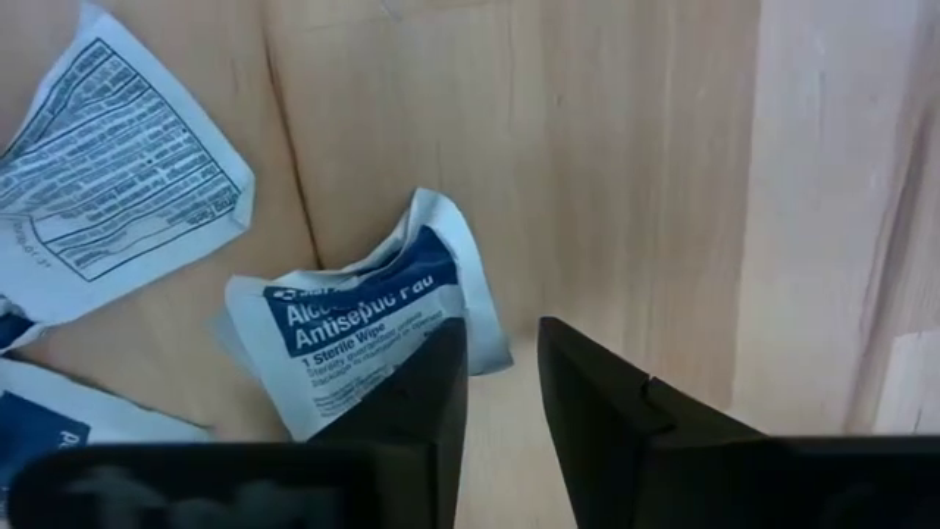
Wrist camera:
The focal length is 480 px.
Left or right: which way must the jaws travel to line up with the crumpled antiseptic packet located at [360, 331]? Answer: Pretty sure it's left.
